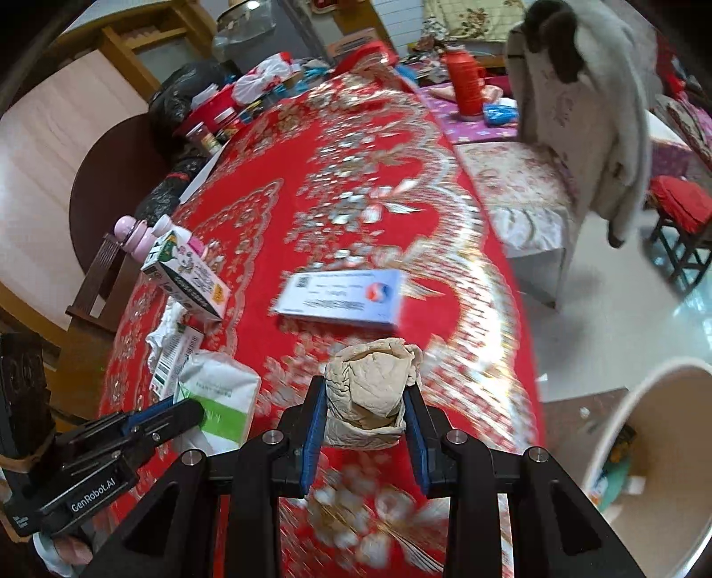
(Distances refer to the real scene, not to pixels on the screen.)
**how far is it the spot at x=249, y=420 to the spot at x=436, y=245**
about 20.7 cm

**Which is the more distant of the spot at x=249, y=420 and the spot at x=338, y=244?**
the spot at x=338, y=244

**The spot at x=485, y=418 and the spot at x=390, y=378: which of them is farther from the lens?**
the spot at x=485, y=418

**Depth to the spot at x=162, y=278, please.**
about 23.3 cm

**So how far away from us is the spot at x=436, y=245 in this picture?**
about 23.3 cm

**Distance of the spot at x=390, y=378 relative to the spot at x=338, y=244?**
about 21.2 cm

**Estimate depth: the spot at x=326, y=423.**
about 11.0 cm

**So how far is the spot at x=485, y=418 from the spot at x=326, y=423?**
about 10.7 cm

